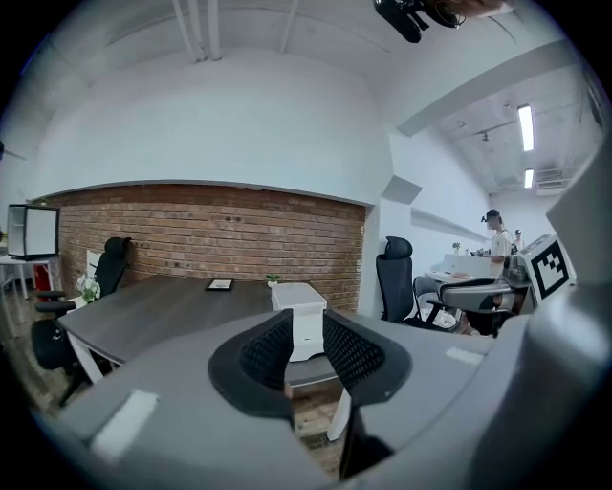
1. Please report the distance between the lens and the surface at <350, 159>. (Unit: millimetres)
1039
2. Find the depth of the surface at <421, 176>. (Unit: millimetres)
1024
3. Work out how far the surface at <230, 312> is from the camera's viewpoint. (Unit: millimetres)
552
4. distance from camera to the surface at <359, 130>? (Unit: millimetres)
1049
